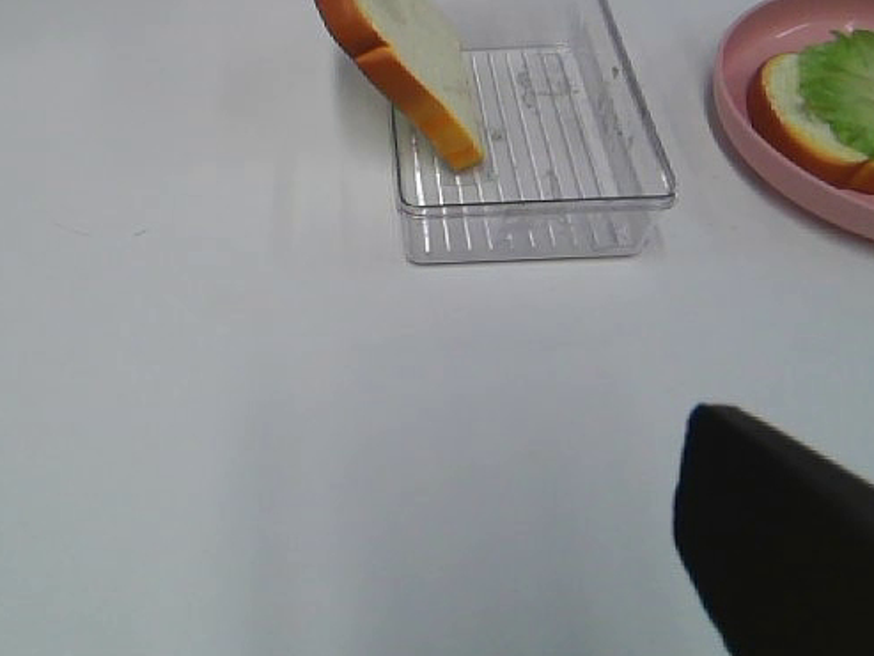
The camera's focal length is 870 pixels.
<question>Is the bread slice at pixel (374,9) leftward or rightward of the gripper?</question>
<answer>Relative to the end effector, the bread slice at pixel (374,9) falls on the right.</answer>
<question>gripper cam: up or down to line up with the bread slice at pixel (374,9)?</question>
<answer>Per the wrist feed, pointing the jaws at the bread slice at pixel (374,9) needs a move up.</answer>
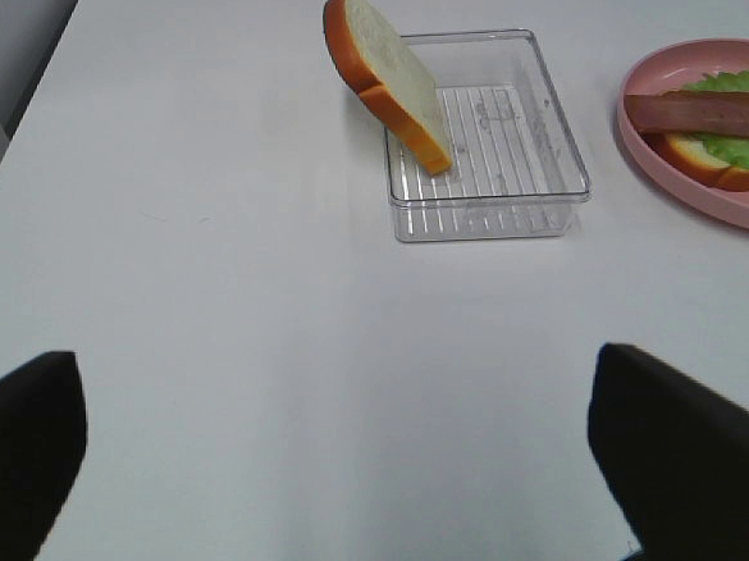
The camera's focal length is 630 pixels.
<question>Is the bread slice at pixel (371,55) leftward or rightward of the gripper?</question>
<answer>Relative to the end effector, the bread slice at pixel (371,55) falls on the right.</answer>
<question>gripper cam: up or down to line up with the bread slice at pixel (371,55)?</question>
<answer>Per the wrist feed, pointing the jaws at the bread slice at pixel (371,55) needs a move up.</answer>
